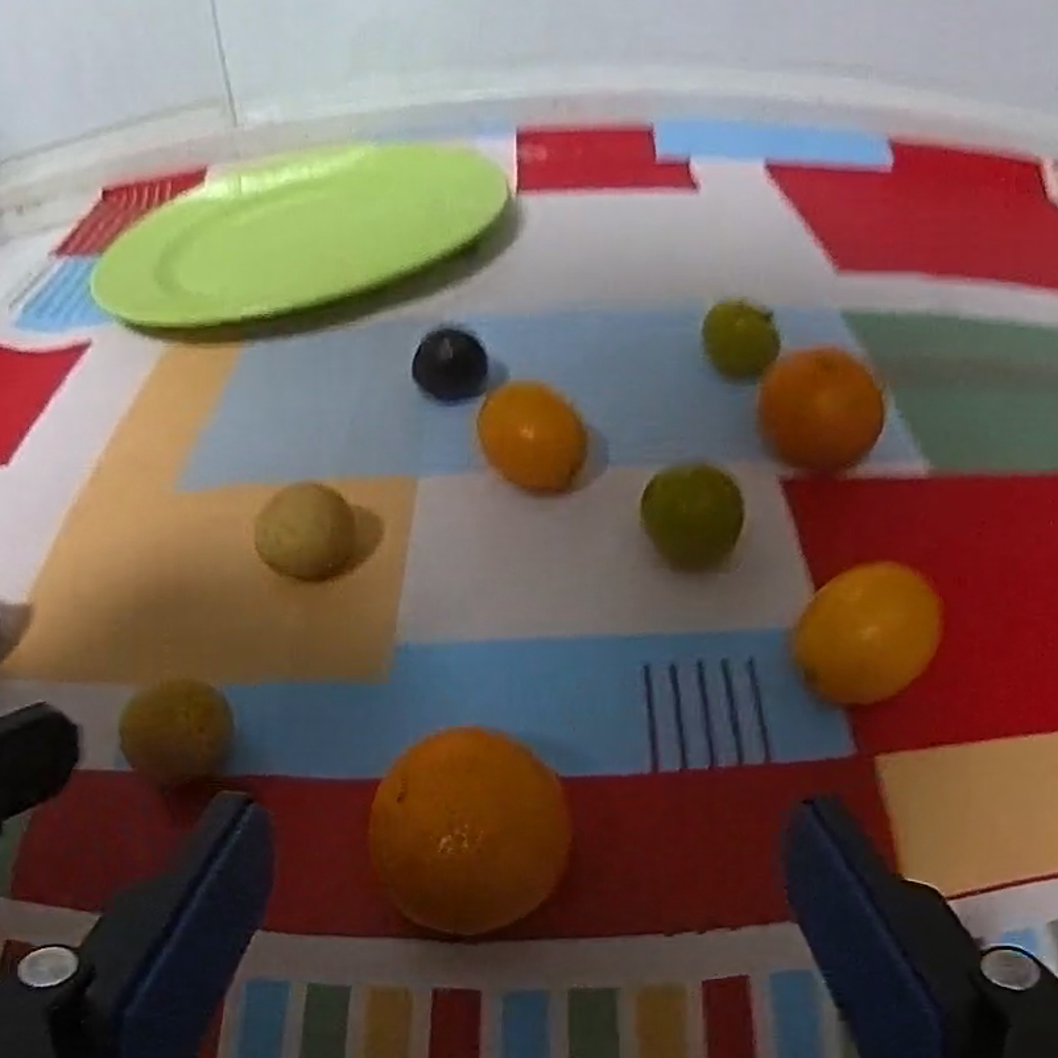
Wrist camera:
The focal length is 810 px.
Input: To bring the big orange at column 471, row 829 to the patterned cloth at column 1045, row 582, is the motion to the right or to the left in the image?
Output: Right
Input: Seen in the photo, is the green plate at column 306, row 235 positioned left or right of the patterned cloth at column 1045, row 582?
Output: Left
Input: Is the big orange at column 471, row 829 narrow enough relative to a 2.7 in gripper opening? True or false?
Output: True
Input: Does sliding the patterned cloth at column 1045, row 582 across to the big orange at column 471, row 829 bring it closer to the camera or take it farther from the camera?
Output: Closer
Input: To put the green plate at column 306, row 235 at the big orange at column 471, row 829, which way in the frame must it move? Answer with up or down.
Output: Down
Input: Which way does the green plate at column 306, row 235 have to go in the picture to reach the patterned cloth at column 1045, row 582? Up or down?
Output: Down
Input: Along the camera's depth axis, is the green plate at column 306, row 235 closer or farther than the big orange at column 471, row 829?
Output: Farther
